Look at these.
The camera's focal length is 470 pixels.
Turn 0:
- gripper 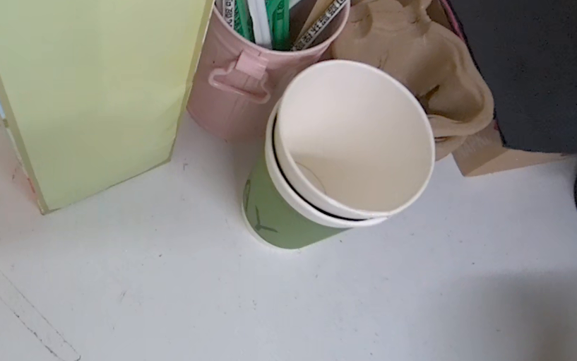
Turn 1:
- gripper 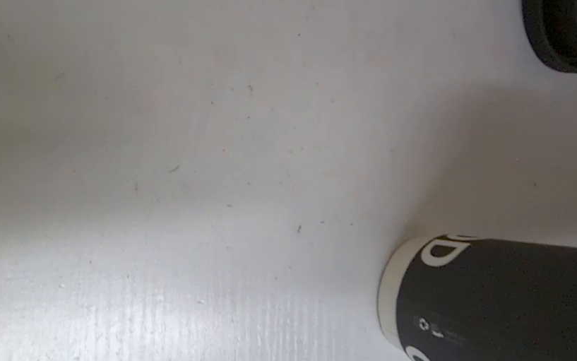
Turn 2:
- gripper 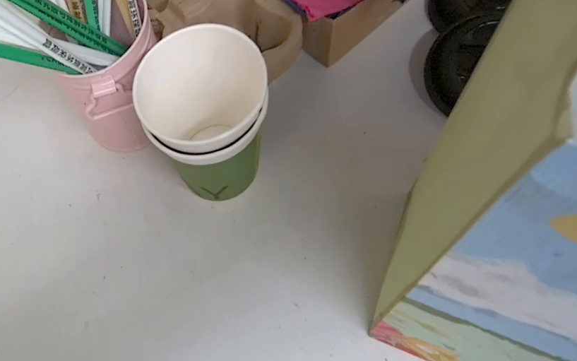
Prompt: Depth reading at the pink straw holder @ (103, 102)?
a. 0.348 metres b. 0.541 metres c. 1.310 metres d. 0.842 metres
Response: a

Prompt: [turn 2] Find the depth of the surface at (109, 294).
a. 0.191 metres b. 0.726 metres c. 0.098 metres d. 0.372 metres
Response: d

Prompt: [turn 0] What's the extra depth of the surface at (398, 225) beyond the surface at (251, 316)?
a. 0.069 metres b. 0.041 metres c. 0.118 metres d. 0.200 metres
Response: a

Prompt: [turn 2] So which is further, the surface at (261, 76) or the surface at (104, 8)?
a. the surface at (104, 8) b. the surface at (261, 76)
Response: a

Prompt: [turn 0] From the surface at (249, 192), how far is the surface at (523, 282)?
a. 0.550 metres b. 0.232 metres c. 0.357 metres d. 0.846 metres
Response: b

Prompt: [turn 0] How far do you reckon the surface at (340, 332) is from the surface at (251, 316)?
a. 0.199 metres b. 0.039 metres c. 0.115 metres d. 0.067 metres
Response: d

